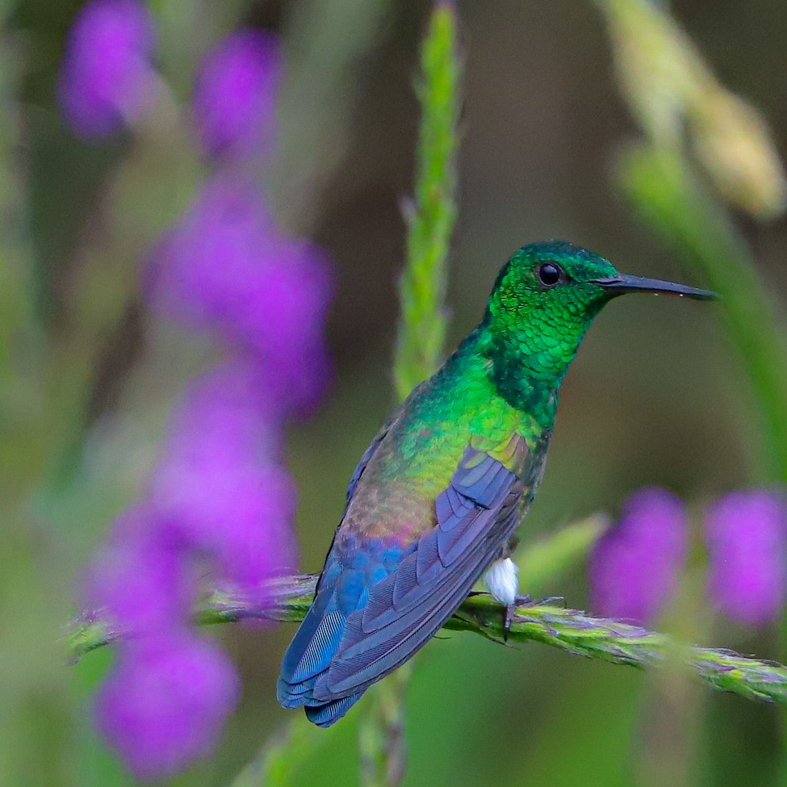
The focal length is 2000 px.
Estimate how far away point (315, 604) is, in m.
0.246
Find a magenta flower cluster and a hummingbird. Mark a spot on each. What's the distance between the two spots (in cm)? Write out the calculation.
Magenta flower cluster: at (217, 412), depth ~ 24.5 cm
Hummingbird: at (449, 481), depth ~ 28.3 cm
Offset in the image plane ~ 2.9 cm
Depth offset = 28.3 - 24.5 = 3.8 cm
Total distance = sqrt(offset in the image plane**2 + depth offset**2) = sqrt(2.9**2 + 3.8**2) = 4.8 cm
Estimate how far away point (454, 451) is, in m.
0.286
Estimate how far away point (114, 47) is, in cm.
32.5
